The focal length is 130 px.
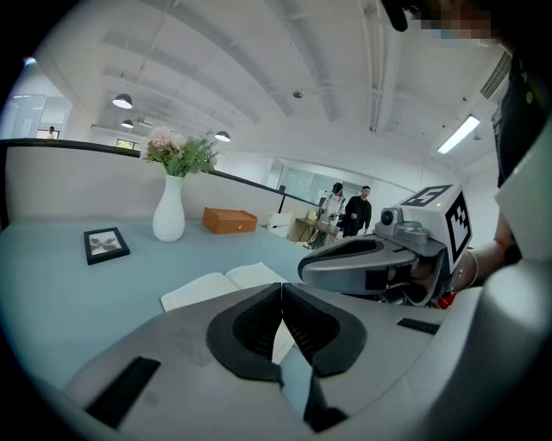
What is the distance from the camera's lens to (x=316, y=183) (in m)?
4.229

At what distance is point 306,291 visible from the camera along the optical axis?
89 millimetres

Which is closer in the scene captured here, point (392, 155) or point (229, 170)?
point (392, 155)

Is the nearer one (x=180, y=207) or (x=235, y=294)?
(x=235, y=294)

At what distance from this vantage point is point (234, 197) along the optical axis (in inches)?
31.31

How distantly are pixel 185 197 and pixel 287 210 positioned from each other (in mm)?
1125

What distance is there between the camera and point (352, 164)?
296.5 centimetres

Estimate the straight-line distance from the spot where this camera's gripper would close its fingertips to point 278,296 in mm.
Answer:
19

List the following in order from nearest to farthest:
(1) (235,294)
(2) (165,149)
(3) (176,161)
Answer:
(1) (235,294) → (2) (165,149) → (3) (176,161)

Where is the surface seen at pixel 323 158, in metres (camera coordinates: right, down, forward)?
(1.223, -1.715, 3.289)

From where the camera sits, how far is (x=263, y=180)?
4.282 metres

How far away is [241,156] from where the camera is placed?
450.7cm

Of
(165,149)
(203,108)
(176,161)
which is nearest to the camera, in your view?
(165,149)

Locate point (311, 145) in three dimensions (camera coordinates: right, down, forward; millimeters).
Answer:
(936, -2177, 3411)

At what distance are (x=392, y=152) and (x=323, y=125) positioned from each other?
2.031 meters

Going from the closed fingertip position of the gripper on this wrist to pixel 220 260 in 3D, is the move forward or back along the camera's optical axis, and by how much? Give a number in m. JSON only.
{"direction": "forward", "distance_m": 0.246}

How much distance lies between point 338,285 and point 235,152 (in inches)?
221.53

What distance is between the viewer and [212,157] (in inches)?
14.00

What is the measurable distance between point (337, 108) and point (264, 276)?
13.482 feet

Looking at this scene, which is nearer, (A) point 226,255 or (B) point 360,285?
(B) point 360,285

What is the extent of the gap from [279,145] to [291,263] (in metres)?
4.236

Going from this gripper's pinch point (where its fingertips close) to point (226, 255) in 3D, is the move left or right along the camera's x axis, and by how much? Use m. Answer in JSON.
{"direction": "left", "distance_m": 0.179}

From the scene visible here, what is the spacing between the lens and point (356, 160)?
2909mm

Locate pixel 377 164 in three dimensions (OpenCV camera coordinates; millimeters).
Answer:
(2447, -1384, 2666)

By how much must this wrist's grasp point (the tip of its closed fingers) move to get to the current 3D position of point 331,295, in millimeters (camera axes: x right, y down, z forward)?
(28, -1, -30)

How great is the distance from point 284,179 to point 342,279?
4.871 m

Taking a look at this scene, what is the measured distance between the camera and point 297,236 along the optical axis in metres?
2.028
